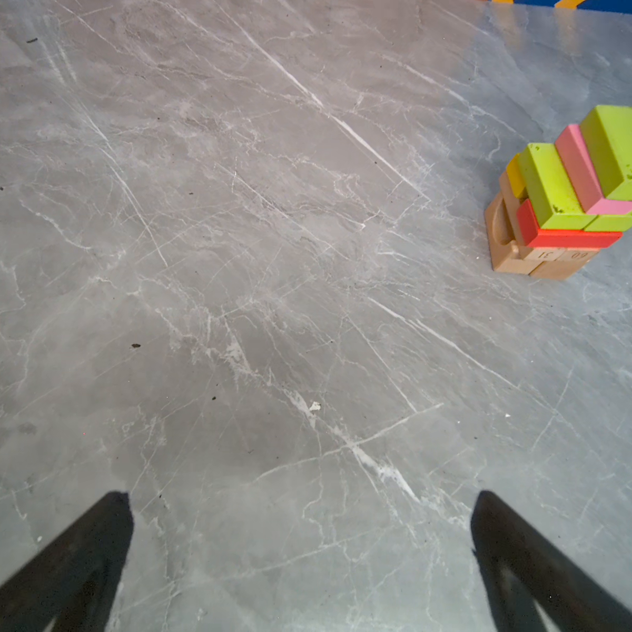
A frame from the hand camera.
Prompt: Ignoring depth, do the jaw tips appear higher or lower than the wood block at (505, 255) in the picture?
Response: Lower

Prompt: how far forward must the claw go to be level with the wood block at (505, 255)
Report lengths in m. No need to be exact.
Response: Approximately 0.21 m

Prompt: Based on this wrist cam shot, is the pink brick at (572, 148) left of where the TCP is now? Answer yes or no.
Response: No

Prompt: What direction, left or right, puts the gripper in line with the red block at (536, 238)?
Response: Right

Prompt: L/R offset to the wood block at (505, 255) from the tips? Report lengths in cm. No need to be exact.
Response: Right 17 cm

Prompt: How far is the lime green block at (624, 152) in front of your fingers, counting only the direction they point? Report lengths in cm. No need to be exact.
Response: Approximately 16 cm

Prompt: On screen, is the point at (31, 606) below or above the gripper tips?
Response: Below

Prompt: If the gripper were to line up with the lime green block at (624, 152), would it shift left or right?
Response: Right

